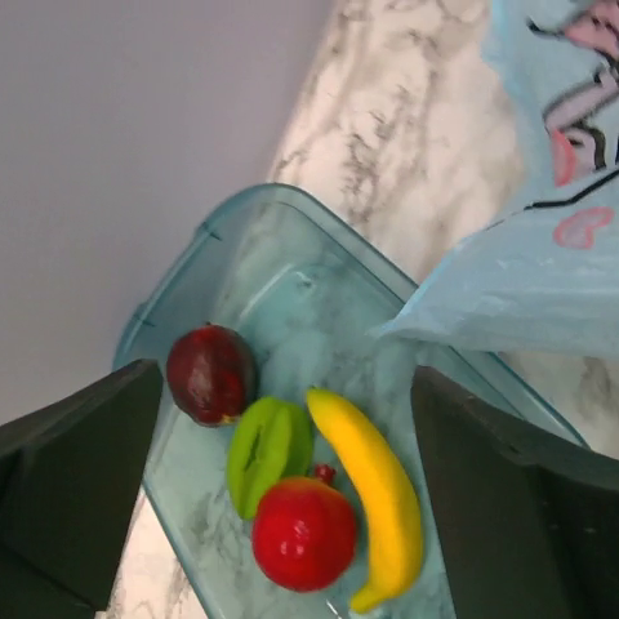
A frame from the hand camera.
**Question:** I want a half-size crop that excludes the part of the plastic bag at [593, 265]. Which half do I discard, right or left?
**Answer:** Right.

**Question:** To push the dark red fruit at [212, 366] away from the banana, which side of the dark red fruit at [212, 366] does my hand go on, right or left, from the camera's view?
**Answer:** Right.

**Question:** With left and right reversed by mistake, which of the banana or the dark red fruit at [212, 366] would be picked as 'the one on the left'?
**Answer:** The banana.

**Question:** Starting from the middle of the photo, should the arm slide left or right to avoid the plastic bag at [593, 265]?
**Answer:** Left.

